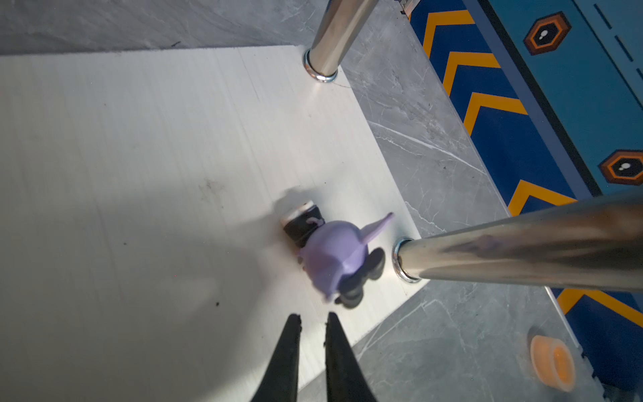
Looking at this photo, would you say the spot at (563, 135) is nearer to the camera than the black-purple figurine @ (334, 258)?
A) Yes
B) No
B) No
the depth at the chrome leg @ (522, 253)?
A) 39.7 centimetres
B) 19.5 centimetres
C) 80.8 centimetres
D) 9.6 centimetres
D) 9.6 centimetres
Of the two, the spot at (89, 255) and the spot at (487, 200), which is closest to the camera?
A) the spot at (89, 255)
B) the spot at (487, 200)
A) the spot at (89, 255)
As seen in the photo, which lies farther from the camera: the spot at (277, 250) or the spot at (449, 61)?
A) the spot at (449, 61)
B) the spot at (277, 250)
A) the spot at (449, 61)
